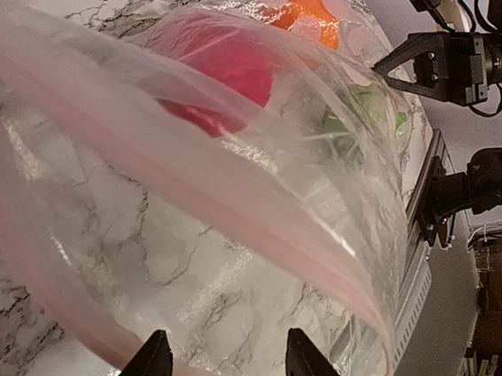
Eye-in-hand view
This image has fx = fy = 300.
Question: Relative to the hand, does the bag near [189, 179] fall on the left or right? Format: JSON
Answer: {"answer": "left"}

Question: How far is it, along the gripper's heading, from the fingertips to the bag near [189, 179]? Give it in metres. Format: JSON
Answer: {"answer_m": 0.105}

